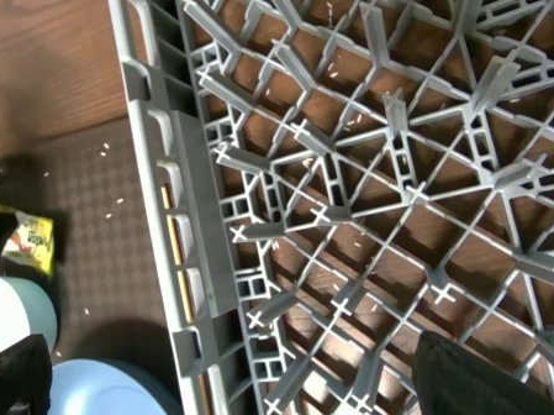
Query: What is the distance that the fingertips are from the light blue cup at (5,310)?
Result: 17.2 inches
